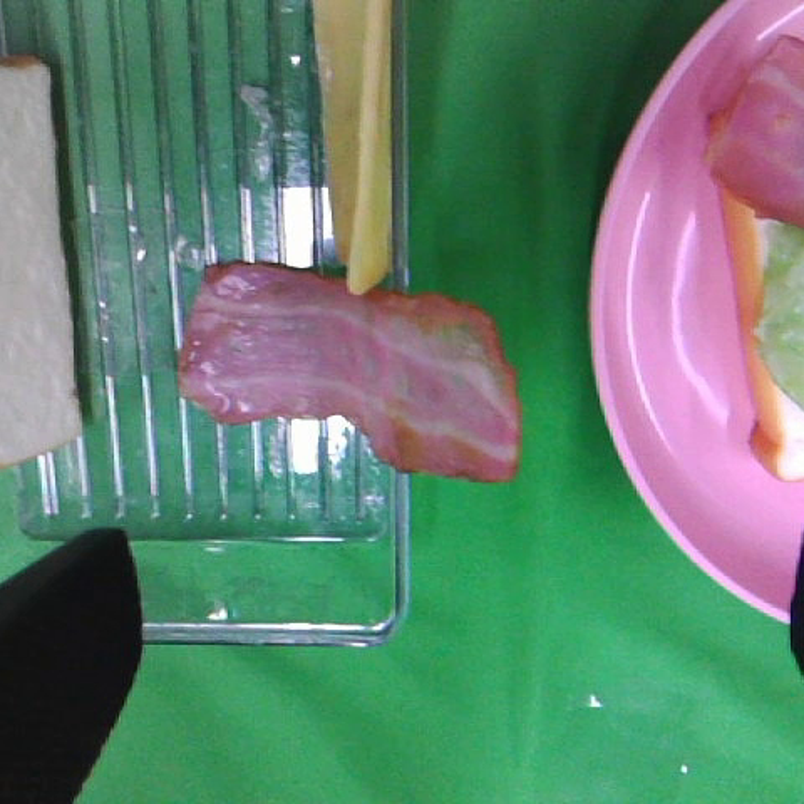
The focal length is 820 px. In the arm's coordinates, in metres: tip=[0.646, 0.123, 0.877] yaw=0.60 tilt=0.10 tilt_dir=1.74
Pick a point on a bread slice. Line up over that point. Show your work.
Bread slice: at (5, 401)
Going straight down, the gripper lands at: (447, 426)
Gap right in the picture ≈ -0.116 m
Gap up in the picture ≈ -0.008 m, after correcting for the viewing angle (in raw pixels, the point is above the landing spot)
Picture right, in the arm's axes = (cos(yaw), sin(yaw)) = (cos(0.60), sin(0.60)) = (0.825, 0.565)
Picture up, in the arm's axes = (-sin(yaw), cos(yaw)) = (-0.565, 0.825)
Move = gap right × picture right + gap up × picture up = -0.116 × (0.825, 0.565) + (-0.008) × (-0.565, 0.825) = (-0.091, -0.072) m
Target = tip + move = (0.646, 0.123) + (-0.091, -0.072) = (0.555, 0.051) m
Length of the move = √((-0.091)² + (-0.072)²) = 0.116 m
Lined up already (within 0.02 m)? 0.116 ≥ 0.02, so no
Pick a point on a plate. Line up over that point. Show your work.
Plate: at (667, 360)
Going straight down, the gripper lands at: (447, 426)
Gap right in the picture ≈ 0.071 m
Gap up in the picture ≈ -0.003 m
Picture right, in the arm's axes = (cos(yaw), sin(yaw)) = (cos(0.60), sin(0.60)) = (0.825, 0.565)
Picture up, in the arm's axes = (-sin(yaw), cos(yaw)) = (-0.565, 0.825)
Move = gap right × picture right + gap up × picture up = 0.071 × (0.825, 0.565) + (-0.003) × (-0.565, 0.825) = (0.060, 0.038) m
Target = tip + move = (0.646, 0.123) + (0.060, 0.038) = (0.706, 0.161) m
Length of the move = √(0.060² + 0.038²) = 0.071 m
Lined up already (within 0.02 m)? 0.071 ≥ 0.02, so no
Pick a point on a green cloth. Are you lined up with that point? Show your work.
Green cloth: at (566, 662)
Going straight down, the gripper lands at: (447, 426)
Gap right in the picture ≈ 0.045 m
Gap up in the picture ≈ -0.111 m
Picture right, in the arm's axes = (cos(yaw), sin(yaw)) = (cos(0.60), sin(0.60)) = (0.825, 0.565)
Picture up, in the arm's axes = (-sin(yaw), cos(yaw)) = (-0.565, 0.825)
Move = gap right × picture right + gap up × picture up = 0.045 × (0.825, 0.565) + (-0.111) × (-0.565, 0.825) = (0.100, -0.066) m
Target = tip + move = (0.646, 0.123) + (0.100, -0.066) = (0.746, 0.057) m
Length of the move = √(0.100² + (-0.066)²) = 0.120 m
Lined up (within 0.02 m)? 0.120 ≥ 0.02, so no
